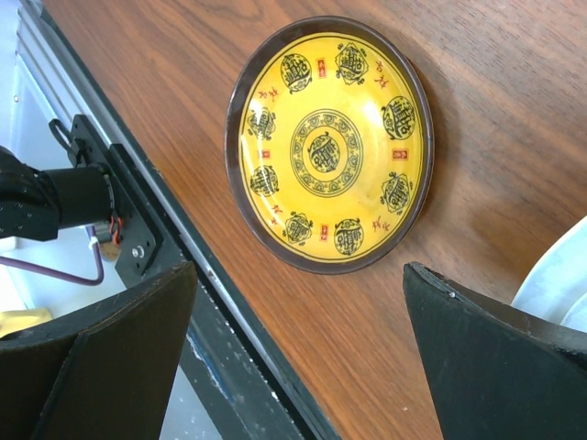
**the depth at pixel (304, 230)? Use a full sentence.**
The estimated depth of pixel (304, 230) from the camera is 9.8 inches.

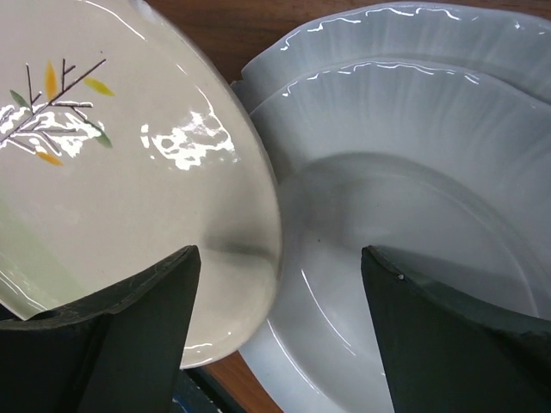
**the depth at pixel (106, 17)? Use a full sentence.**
The estimated depth of pixel (106, 17) from the camera is 5.0 inches.

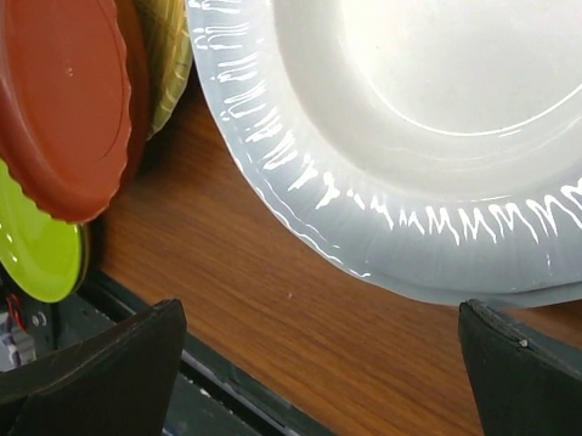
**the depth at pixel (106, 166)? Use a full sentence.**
The estimated depth of pixel (106, 166) from the camera is 11.5 inches.

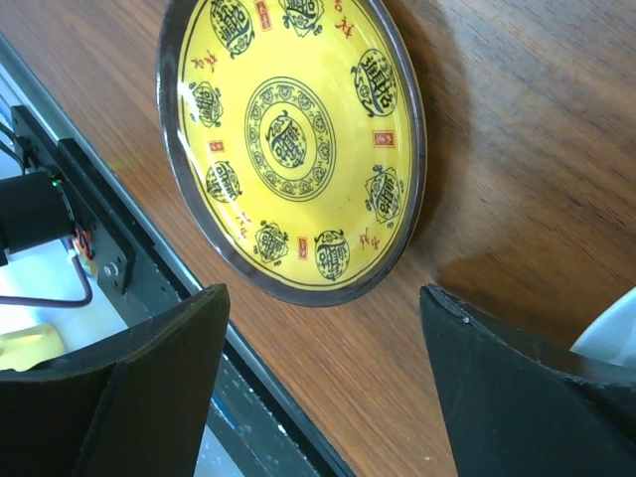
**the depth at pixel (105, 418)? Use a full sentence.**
The estimated depth of pixel (105, 418) from the camera is 2.6 inches.

